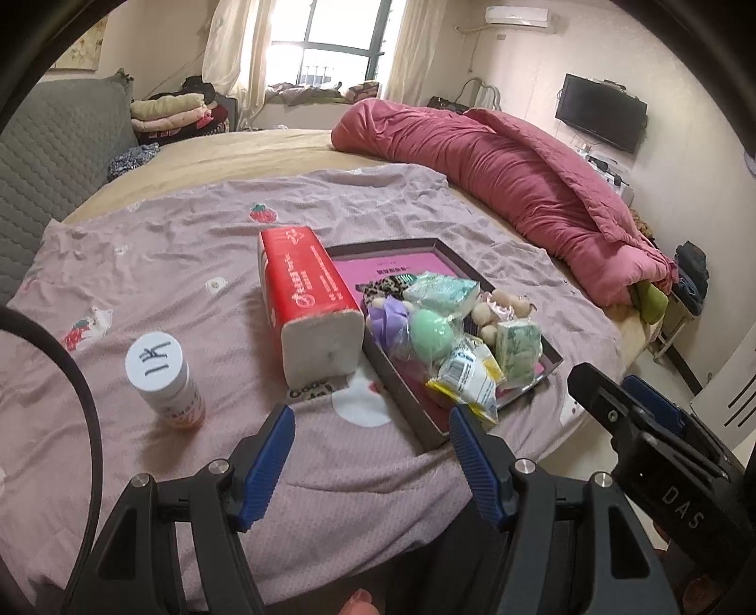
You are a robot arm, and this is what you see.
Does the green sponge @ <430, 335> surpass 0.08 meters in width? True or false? False.
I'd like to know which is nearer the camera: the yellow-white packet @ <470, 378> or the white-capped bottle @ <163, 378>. white-capped bottle
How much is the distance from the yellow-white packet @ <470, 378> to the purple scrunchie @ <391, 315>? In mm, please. 101
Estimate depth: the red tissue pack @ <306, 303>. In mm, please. 241
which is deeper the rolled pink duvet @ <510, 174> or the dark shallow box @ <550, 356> rolled pink duvet
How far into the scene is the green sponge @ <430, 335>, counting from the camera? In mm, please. 272
